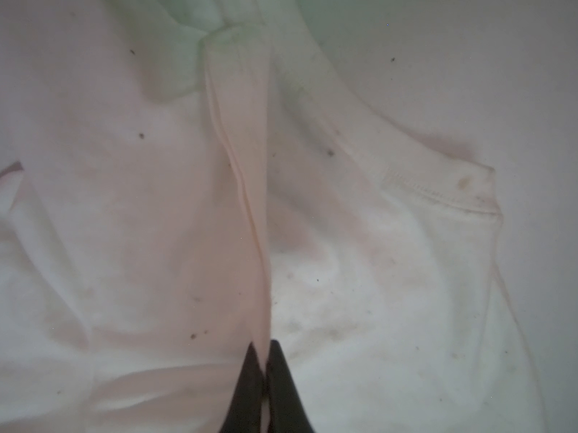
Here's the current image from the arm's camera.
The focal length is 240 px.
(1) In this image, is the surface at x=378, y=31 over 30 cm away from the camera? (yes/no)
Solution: no
